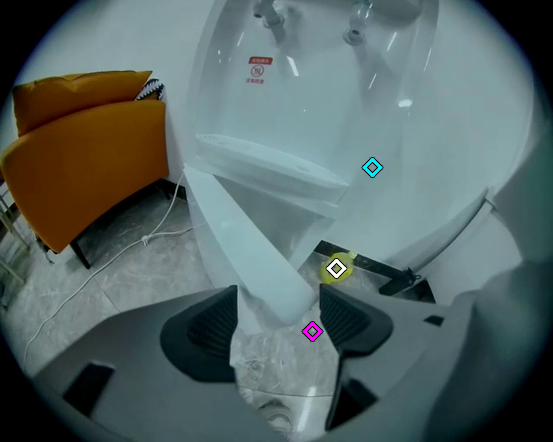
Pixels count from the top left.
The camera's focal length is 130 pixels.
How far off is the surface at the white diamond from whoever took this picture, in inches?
19.1 inches
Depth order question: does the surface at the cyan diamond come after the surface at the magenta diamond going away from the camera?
No
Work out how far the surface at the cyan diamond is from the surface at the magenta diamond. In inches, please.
20.3 inches
